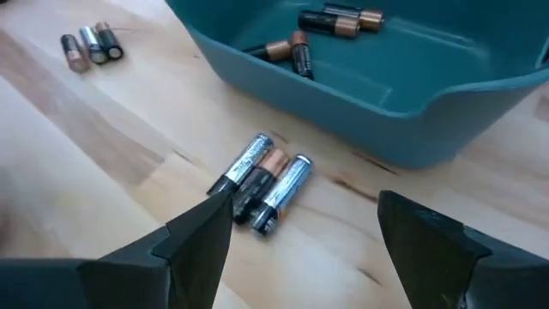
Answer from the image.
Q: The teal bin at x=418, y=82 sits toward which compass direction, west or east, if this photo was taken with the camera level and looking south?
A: West
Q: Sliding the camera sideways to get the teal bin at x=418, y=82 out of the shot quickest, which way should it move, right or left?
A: Left
